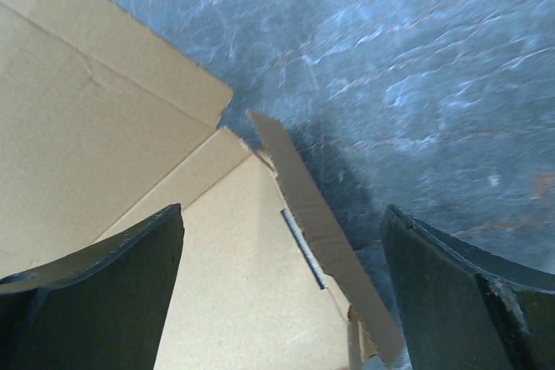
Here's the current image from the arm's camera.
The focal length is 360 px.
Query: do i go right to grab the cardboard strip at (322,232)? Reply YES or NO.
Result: YES
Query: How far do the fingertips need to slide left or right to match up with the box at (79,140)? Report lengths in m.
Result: 0.11 metres to the left
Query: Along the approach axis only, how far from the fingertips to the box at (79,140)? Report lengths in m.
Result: 0.05 metres
